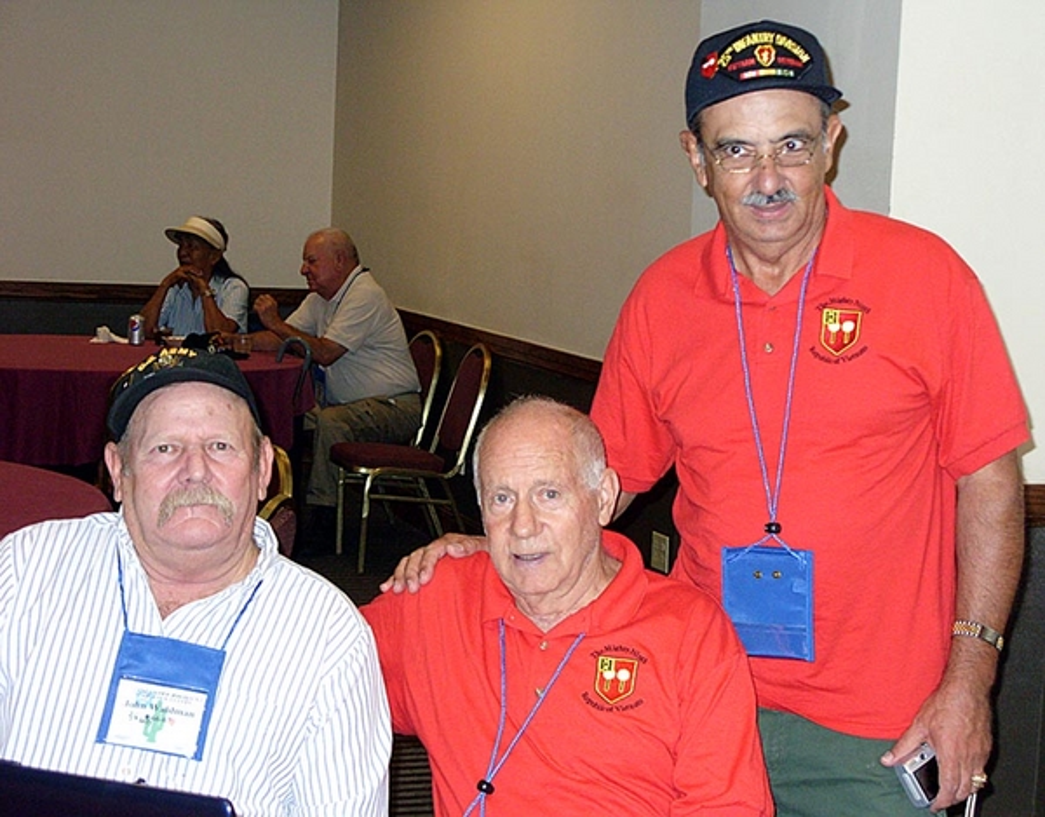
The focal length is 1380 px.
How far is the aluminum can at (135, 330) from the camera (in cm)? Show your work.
Endpoints: (136, 313), (136, 346)
Actual size ≈ 14.7 cm
Size in pixels = 346 - 313 = 33 px
Distance from the camera = focal length · actual size / size in pixels = 1380 · 14.7 / 33 = 614.7 cm
